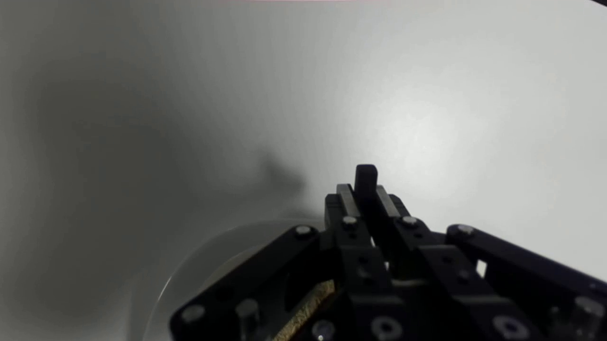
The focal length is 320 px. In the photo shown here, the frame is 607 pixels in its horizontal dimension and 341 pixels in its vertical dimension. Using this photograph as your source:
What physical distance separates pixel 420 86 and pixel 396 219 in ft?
0.445

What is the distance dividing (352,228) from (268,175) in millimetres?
116

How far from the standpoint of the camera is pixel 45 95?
0.677 ft

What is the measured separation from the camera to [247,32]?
21.3cm

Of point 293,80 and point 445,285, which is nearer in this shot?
point 445,285

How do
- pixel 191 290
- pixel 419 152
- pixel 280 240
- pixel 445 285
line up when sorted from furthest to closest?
1. pixel 419 152
2. pixel 191 290
3. pixel 280 240
4. pixel 445 285

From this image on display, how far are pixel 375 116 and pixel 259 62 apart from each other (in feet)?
0.288

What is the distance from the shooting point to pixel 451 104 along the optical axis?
232 millimetres

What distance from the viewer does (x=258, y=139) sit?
223 millimetres

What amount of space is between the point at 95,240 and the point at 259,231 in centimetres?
11.3

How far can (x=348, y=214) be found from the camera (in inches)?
5.15

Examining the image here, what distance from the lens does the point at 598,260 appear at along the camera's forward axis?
259 millimetres

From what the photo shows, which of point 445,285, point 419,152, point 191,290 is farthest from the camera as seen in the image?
point 419,152

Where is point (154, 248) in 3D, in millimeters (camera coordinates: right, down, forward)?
(-100, 54, 224)

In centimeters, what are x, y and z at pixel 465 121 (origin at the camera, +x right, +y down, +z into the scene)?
(12.0, -3.5, 23.5)

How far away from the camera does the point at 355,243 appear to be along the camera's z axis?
0.360 feet

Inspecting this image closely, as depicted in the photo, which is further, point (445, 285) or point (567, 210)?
point (567, 210)

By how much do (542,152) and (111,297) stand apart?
0.329 meters

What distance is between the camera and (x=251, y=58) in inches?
8.49

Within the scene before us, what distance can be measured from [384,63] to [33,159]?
240 millimetres

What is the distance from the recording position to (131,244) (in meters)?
0.223

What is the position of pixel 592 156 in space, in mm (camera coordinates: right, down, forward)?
(224, -11, 248)

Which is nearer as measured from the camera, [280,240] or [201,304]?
[201,304]
